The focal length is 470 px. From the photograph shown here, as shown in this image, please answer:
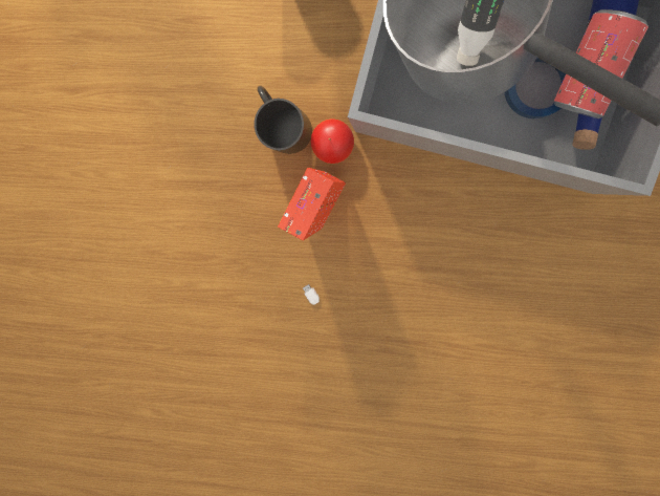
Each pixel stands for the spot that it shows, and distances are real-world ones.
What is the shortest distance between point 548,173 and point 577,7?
0.958ft

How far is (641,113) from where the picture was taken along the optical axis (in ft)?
1.559

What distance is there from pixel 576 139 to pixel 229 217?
1.854 feet

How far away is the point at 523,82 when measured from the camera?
752 mm

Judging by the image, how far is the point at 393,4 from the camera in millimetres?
628

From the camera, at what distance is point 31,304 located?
2.979 ft

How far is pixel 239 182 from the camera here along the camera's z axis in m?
0.830

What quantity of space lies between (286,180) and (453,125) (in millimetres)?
294

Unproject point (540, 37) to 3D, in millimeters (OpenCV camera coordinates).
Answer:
(237, -238, 532)

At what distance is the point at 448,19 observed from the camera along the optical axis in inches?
26.79

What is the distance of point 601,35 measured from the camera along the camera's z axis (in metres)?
0.588

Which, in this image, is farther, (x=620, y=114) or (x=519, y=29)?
(x=620, y=114)

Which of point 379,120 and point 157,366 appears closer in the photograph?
point 379,120

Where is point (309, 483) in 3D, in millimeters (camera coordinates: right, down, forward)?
(-39, 445, 889)

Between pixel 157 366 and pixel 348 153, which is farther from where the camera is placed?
pixel 157 366

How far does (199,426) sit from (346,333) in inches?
13.40

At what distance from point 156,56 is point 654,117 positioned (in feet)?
2.442

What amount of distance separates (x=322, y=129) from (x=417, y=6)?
226mm

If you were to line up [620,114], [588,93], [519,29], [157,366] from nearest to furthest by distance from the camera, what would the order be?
[588,93]
[519,29]
[620,114]
[157,366]

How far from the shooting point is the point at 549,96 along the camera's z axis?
75.0cm

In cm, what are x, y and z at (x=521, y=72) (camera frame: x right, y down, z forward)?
(25.3, -23.2, 62.2)

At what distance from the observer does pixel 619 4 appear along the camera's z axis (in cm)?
66.3

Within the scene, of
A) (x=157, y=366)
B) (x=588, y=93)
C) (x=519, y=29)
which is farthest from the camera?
(x=157, y=366)
